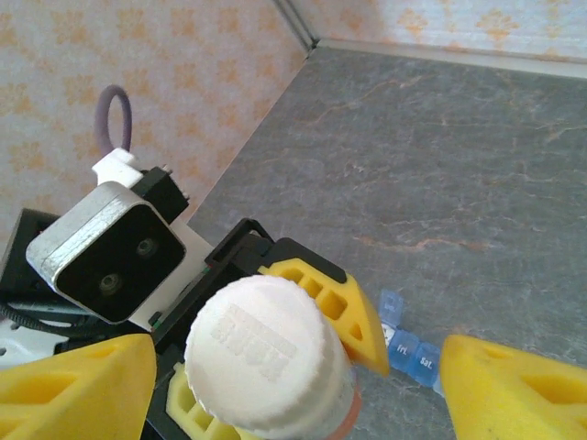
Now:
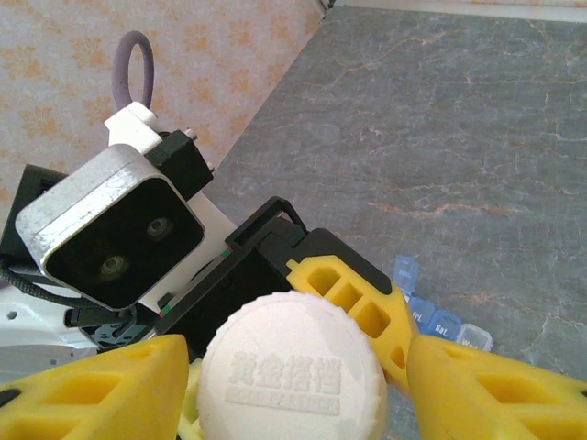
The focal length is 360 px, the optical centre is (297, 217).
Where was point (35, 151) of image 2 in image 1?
[20, 185]
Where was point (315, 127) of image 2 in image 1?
[301, 162]
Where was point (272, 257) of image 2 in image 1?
moved
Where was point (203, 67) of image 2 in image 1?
[191, 103]
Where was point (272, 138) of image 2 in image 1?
[259, 172]
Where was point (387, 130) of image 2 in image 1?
[370, 167]
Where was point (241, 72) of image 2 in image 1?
[228, 108]
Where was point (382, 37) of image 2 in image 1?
[363, 78]
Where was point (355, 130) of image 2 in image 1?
[339, 166]
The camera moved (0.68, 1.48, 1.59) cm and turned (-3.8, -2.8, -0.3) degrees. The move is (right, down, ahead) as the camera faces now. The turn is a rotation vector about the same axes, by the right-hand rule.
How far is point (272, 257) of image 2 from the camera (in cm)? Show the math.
Same point in image 1: it moved, so can't triangulate
Estimated depth ≈ 14.4 cm
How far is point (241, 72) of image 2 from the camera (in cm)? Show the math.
Same point in image 1: (228, 108)
Lens distortion: small
Corrected for the turn = (228, 108) rotated by (3.8, 2.8, 0.3) degrees = (245, 82)
Disparity in y = 82 - 72 = 10 px
Pixels from centre = 82 - 217 = -135 px
Depth = (focal length × move down - pixels from centre × move ahead) / disparity = (360 × 1.48 - (-135) × 1.59) / 10 = (532.8 - (-214.65)) / 10 = 747.45 / 10 = 74.7 cm
